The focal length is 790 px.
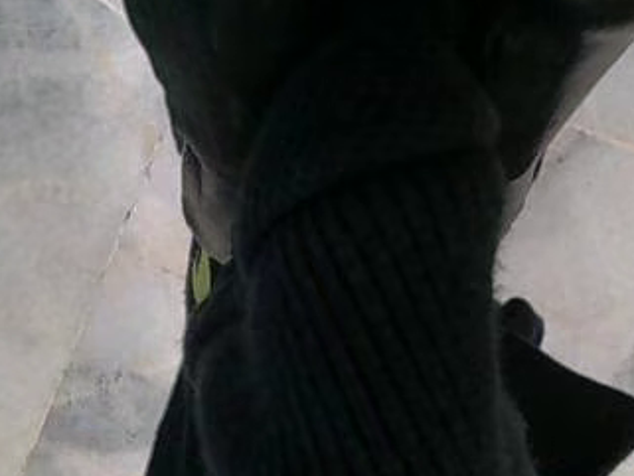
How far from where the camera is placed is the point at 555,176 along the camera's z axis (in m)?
0.650

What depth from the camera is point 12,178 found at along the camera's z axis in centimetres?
62.4

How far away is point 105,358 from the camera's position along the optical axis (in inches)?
25.35

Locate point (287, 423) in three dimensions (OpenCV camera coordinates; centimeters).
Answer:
(-0.2, 1.3, 5.5)

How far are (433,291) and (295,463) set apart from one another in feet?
0.051

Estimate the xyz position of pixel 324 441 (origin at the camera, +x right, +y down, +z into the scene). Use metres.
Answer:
(0.001, 0.014, 0.053)

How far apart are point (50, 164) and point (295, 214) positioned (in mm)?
608

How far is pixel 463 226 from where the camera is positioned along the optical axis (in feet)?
0.180

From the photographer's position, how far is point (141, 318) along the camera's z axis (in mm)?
642

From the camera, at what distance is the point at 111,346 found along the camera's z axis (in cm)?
64.3

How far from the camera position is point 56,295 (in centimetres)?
63.6

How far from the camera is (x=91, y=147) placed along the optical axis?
2.046 ft

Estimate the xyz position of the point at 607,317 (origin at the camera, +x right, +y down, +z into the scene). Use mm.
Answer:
(255, 69, 670)

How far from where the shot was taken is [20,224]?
24.73 inches
